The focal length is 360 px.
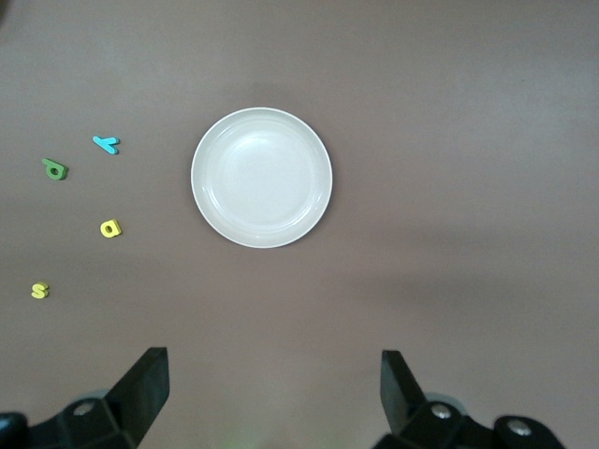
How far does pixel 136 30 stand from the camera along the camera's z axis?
0.490 m

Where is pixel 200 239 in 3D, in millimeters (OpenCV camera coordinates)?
(-155, 22, 556)

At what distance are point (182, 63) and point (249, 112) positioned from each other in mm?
119

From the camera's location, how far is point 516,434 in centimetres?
9.3

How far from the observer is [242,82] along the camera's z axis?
505mm

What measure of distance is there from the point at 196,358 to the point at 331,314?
0.238 m

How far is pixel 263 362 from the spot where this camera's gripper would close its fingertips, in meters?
0.469

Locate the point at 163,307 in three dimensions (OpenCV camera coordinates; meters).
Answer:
(-0.223, 0.131, 0.581)

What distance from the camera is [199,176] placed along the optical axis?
0.516 metres

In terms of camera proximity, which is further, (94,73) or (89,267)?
(89,267)

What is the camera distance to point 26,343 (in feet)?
1.960

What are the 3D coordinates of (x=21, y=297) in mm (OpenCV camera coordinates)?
(-454, 117, 580)

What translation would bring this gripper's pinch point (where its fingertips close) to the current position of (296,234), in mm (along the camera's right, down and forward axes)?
(3, -47, 370)

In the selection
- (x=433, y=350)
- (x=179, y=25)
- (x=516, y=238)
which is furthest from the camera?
(x=433, y=350)

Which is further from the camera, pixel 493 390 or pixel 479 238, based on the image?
pixel 493 390

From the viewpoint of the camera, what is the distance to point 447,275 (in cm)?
56.2

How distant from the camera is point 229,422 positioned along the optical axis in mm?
626

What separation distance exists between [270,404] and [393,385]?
0.555 meters

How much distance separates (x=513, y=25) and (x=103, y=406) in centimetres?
60.9

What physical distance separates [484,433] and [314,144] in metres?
0.441

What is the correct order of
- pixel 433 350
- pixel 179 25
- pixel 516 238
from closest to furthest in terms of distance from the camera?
pixel 179 25
pixel 516 238
pixel 433 350

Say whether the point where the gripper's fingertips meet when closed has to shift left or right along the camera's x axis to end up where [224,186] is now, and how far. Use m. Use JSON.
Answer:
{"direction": "left", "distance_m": 0.103}

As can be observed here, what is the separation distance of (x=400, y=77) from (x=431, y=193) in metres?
0.172

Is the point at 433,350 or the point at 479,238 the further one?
the point at 433,350

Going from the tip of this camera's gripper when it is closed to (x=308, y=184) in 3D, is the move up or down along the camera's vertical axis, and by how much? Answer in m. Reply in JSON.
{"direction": "up", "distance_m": 0.120}

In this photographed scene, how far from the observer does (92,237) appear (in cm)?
55.7

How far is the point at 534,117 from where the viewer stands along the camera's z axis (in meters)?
0.513
